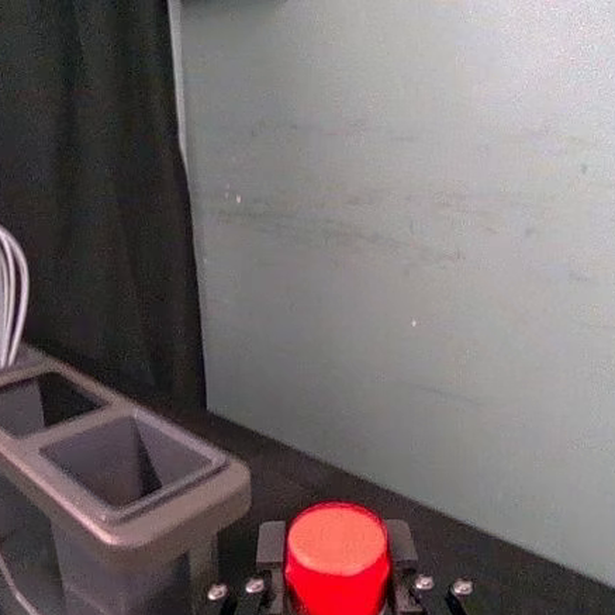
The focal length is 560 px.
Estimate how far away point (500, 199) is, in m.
0.63
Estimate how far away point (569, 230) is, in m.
0.60
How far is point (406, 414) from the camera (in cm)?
79.9
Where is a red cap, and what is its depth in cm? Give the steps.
Location: (335, 562)
Endpoints: (286, 567), (389, 567)
Apparent size = 389 - 286 = 103 px
Real size ≈ 2.6 cm
Distance = focal length × real size / apparent size = 560 × 2.6 / 103 = 14.1 cm
